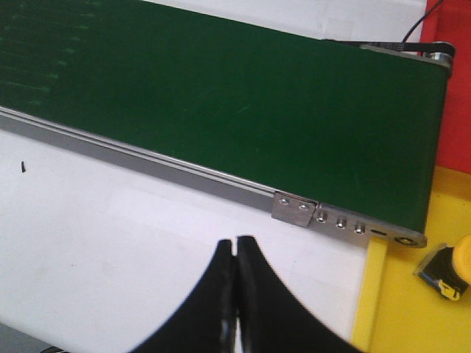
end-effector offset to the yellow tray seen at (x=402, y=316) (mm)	right 136, down 150, forward 143
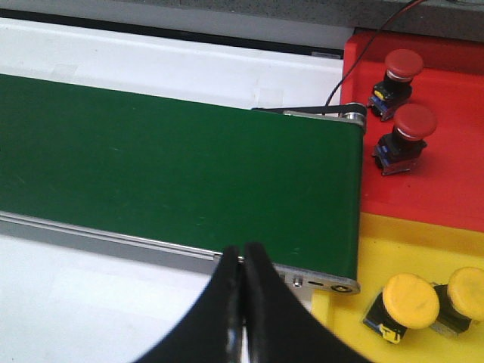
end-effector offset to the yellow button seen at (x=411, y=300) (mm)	right 116, down 105, forward 118
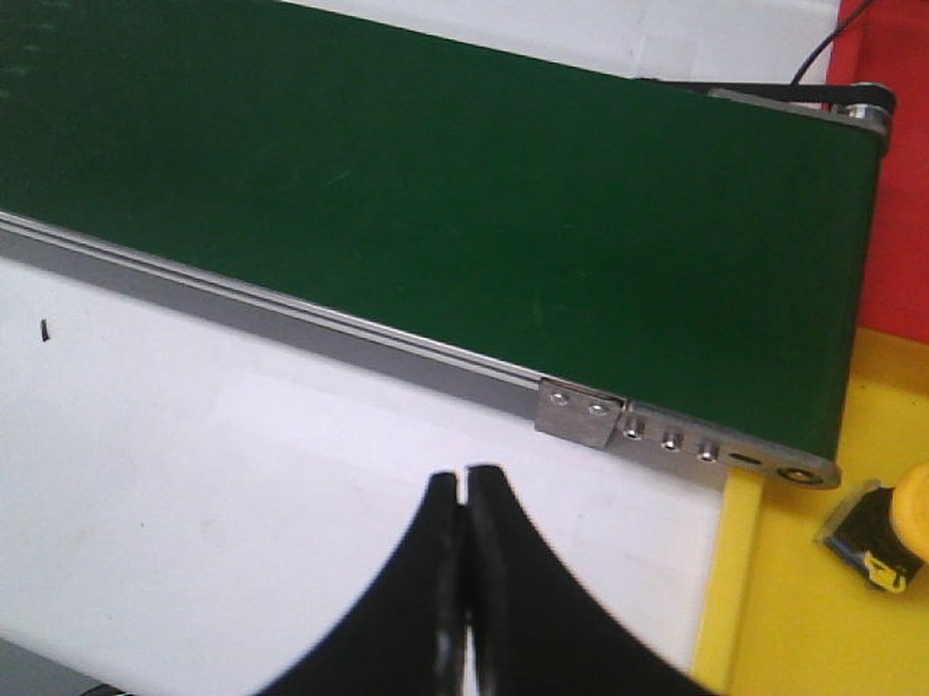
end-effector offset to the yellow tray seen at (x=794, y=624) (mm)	right 136, down 150, forward 143
